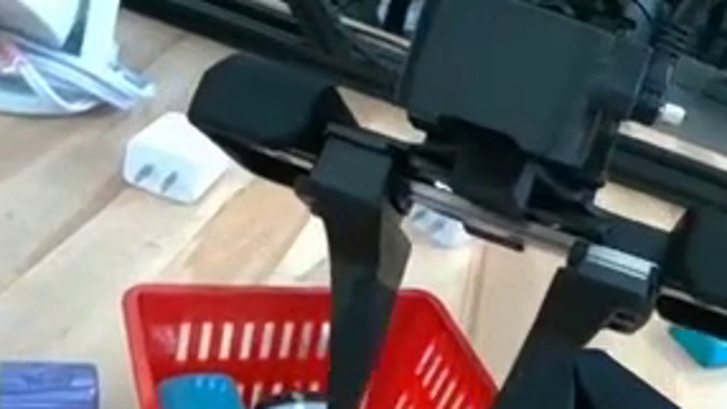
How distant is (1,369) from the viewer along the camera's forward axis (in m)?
0.277

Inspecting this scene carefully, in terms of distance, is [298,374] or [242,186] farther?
[242,186]

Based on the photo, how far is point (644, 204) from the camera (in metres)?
0.617

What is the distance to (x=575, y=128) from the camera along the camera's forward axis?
0.185 meters

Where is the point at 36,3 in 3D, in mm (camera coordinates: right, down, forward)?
(-158, -99, 451)

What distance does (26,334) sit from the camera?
335mm

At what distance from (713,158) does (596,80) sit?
24.42 inches

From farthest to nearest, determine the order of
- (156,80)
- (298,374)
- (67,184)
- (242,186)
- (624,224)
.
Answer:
(156,80), (242,186), (67,184), (298,374), (624,224)

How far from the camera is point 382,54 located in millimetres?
683

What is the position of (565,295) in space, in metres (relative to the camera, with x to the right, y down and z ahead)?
(0.057, 0.026, 0.228)

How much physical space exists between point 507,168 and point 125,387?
6.90 inches

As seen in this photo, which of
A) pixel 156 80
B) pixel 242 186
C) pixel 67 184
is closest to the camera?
pixel 67 184

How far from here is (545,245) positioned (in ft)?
0.814

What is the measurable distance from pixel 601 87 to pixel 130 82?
37.4 cm

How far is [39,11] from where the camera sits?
0.452 m

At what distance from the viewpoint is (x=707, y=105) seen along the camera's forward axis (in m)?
3.861

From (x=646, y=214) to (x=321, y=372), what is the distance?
373mm

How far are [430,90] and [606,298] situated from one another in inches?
3.08

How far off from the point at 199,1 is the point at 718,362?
479 mm

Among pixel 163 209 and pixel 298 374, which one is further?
pixel 163 209

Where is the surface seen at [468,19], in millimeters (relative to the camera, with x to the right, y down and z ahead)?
(25, -42, 190)

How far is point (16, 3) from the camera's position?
44.6 cm
